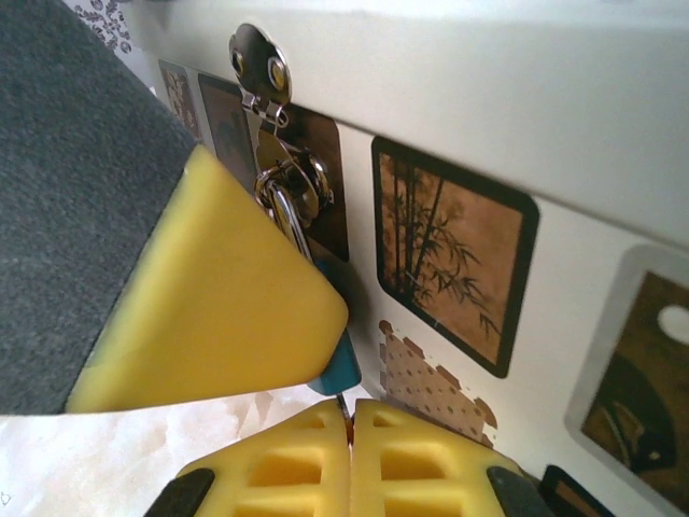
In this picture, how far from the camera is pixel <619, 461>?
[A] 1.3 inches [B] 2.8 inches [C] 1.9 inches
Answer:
[C] 1.9 inches
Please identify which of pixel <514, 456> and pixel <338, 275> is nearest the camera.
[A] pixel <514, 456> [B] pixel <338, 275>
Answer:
[A] pixel <514, 456>
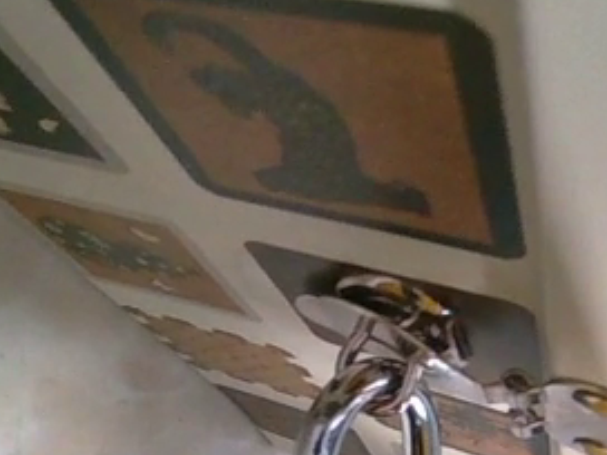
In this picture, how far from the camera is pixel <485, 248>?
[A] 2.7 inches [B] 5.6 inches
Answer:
[A] 2.7 inches
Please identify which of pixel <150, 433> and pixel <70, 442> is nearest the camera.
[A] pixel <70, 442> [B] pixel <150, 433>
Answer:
[A] pixel <70, 442>
